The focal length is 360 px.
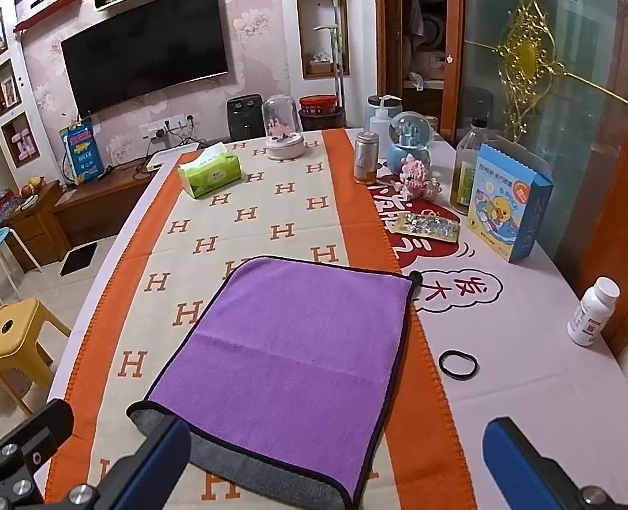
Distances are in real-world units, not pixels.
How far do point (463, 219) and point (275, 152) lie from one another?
1.702 ft

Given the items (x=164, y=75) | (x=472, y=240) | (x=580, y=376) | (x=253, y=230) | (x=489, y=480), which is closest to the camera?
(x=489, y=480)

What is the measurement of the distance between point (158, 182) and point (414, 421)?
2.970 feet

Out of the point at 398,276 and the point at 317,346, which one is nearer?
the point at 317,346

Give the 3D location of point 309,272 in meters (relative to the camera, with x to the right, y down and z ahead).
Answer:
(-0.007, 0.027, 0.553)

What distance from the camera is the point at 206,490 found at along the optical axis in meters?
0.305

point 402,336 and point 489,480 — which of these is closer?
point 489,480

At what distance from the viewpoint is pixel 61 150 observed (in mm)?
2072

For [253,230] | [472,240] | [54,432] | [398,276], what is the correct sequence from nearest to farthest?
[54,432] → [398,276] → [472,240] → [253,230]

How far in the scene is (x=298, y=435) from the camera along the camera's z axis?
347 millimetres

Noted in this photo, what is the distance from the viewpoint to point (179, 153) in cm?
209.0

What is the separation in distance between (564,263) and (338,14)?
1907 millimetres

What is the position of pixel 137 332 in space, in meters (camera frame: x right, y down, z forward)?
(-0.279, 0.110, 0.498)

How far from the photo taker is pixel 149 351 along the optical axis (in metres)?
0.466

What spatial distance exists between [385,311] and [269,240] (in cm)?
26.6

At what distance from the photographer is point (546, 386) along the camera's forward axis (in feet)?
1.173

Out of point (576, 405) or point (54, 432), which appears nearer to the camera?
point (54, 432)

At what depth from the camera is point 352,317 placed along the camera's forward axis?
472 mm

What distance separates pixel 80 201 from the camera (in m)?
1.986

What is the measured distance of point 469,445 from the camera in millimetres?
317

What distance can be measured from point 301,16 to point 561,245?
1.954 m

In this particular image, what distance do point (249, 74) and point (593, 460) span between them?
2.391 meters

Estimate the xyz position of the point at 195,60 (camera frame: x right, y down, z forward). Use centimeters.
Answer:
(-74.4, -124.7, 189.2)
